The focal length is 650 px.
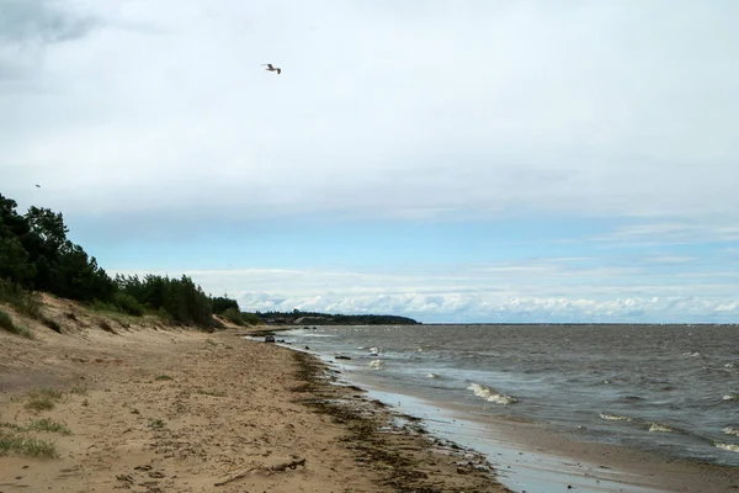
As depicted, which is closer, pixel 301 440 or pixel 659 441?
pixel 301 440

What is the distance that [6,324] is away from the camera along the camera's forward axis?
19.8m

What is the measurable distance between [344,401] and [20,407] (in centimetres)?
1073

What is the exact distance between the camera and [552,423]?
62.6ft

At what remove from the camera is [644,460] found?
14117 millimetres

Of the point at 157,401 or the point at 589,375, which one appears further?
the point at 589,375

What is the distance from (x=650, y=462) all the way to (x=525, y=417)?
21.2ft

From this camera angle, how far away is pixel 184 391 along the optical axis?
1719cm

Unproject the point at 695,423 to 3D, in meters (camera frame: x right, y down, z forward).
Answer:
(9.96, 5.40, 19.92)

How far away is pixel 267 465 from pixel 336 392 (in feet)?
45.7

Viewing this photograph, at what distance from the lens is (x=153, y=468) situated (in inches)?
350

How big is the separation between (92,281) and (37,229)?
6197 mm

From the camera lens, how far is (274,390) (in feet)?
72.0

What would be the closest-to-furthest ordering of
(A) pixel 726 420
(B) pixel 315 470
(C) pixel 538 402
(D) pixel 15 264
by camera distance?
1. (B) pixel 315 470
2. (A) pixel 726 420
3. (C) pixel 538 402
4. (D) pixel 15 264

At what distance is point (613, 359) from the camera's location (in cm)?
5212

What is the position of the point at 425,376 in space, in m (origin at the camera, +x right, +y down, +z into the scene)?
(2.95, 6.85, 34.34)

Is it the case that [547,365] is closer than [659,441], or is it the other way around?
[659,441]

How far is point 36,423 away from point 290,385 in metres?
14.6

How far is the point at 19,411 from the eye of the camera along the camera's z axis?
11.3 m

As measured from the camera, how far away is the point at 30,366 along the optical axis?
16.3 meters

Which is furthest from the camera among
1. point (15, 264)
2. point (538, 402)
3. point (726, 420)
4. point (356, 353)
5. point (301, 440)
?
point (356, 353)

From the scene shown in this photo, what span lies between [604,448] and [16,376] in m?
13.6

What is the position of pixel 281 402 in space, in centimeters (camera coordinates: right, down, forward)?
(-251, 444, 1856)
